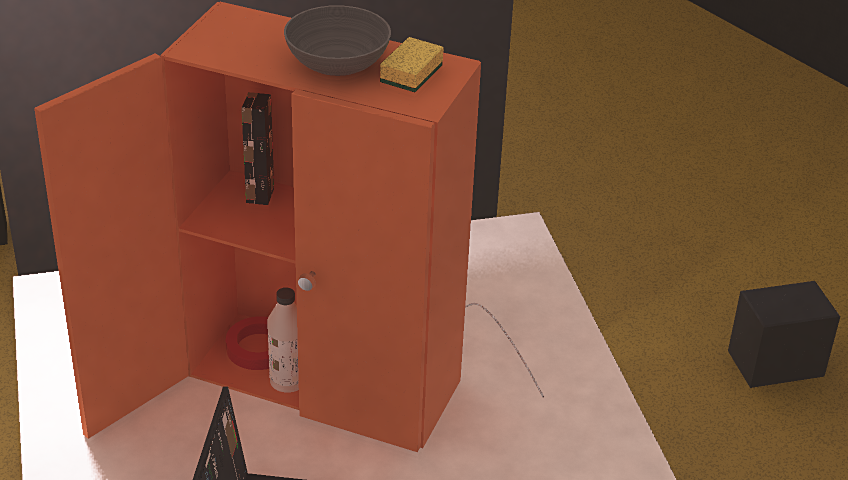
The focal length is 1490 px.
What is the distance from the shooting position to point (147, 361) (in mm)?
2452

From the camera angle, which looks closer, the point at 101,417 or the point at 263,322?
the point at 101,417

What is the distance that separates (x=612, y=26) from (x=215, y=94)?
3.060 metres

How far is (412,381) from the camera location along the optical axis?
7.669 feet

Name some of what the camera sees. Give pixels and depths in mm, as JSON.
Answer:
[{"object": "box", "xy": [258, 148], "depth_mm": 2350}, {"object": "bottle", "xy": [283, 342], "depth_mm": 2455}]

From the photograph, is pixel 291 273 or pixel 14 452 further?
pixel 14 452

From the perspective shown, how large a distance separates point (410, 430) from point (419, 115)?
0.586 meters

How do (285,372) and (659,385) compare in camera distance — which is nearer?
(285,372)

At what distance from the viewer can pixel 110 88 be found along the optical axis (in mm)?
2121

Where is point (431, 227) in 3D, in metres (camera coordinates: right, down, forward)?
(0.011, -0.018, 2.163)

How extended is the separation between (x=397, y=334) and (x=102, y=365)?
48.0 centimetres

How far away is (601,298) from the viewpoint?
402.9 cm

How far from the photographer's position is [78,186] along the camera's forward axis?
2.159 meters

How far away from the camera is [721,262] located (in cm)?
417.1

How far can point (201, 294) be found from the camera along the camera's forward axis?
8.230ft

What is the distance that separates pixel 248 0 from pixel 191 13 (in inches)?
4.37

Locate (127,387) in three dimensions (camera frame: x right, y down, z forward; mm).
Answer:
(-485, 241, 2443)

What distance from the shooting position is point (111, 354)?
2.377m
